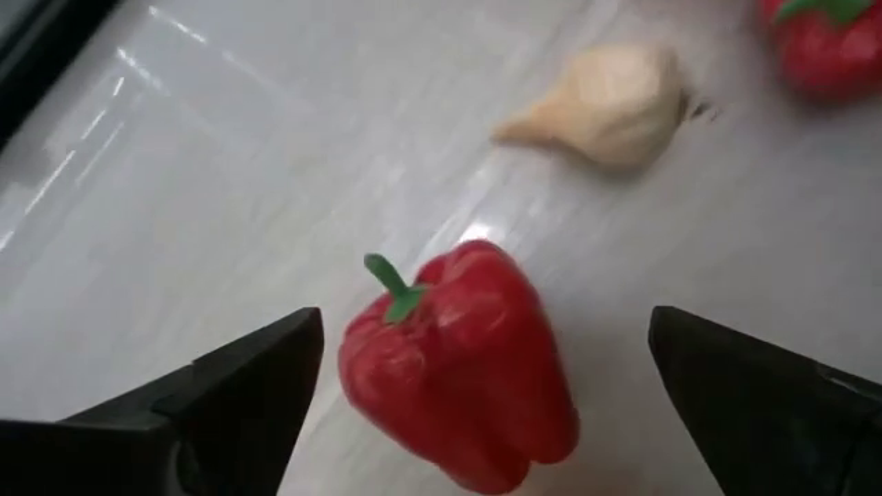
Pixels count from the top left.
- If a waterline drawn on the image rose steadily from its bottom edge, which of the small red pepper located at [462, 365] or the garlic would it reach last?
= the garlic
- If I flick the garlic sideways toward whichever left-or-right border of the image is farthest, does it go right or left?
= left
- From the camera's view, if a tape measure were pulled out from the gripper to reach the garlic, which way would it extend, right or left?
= right
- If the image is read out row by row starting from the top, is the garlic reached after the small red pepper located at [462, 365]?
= no
